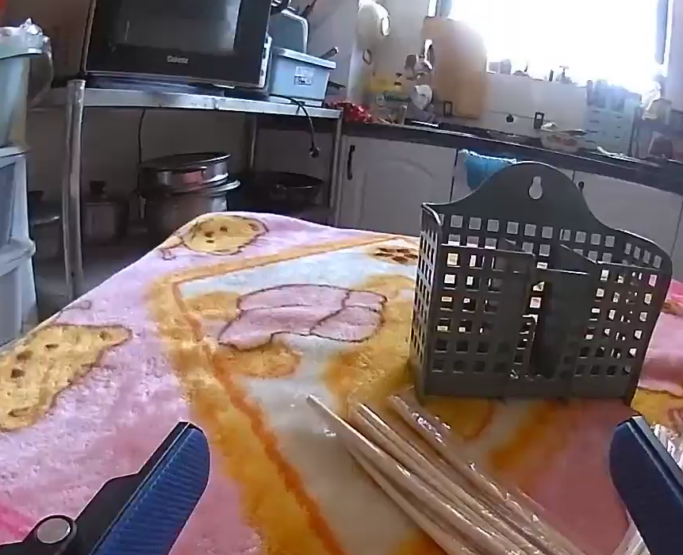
Distance of the spot at pixel (143, 174) from the lens? Give it in centimeters. Number only.
Answer: 106
Tell me how far into the scene the spot at pixel (351, 246) sits, measured from the camera. Give it in centimeters. Number only.
Answer: 69
Which is the more faraway one, the spot at pixel (585, 428) or the spot at pixel (12, 510)?
Answer: spot at pixel (585, 428)
From the camera, how far is the spot at pixel (209, 380)? Give it in centimeters. Number only.
Answer: 32
